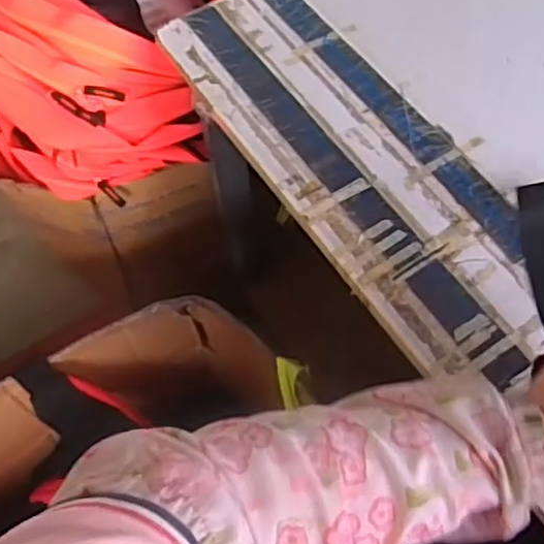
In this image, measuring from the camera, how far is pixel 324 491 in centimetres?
34.3

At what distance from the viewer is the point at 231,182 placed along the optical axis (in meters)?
1.080

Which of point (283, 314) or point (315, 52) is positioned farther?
point (283, 314)

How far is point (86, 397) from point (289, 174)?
16.09 inches

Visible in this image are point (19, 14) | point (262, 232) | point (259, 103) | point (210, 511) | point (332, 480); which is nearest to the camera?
point (210, 511)

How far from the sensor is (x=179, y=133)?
90.6cm

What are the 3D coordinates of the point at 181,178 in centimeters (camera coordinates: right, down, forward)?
(-12.9, -14.0, 99.9)

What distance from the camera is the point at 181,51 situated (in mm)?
744

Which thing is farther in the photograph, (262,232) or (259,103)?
(262,232)

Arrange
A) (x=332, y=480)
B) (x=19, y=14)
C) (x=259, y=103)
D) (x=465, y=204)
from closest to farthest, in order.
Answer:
(x=332, y=480)
(x=465, y=204)
(x=259, y=103)
(x=19, y=14)

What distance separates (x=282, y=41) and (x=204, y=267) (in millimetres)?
534

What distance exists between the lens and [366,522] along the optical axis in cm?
35.3

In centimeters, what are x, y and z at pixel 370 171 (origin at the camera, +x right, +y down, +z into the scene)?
(9.6, -9.8, 64.2)

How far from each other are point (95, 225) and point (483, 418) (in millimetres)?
784

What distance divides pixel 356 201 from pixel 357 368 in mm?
601

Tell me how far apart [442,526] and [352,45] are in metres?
0.536

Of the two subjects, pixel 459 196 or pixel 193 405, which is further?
pixel 193 405

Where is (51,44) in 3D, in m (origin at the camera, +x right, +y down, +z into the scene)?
(-0.249, -0.261, 0.784)

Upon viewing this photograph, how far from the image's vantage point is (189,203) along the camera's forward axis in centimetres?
106.7

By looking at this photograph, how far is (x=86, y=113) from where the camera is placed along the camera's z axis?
831 mm

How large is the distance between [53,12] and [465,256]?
1.758ft

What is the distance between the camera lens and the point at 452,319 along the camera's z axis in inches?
22.25

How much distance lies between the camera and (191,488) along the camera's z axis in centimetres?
30.8
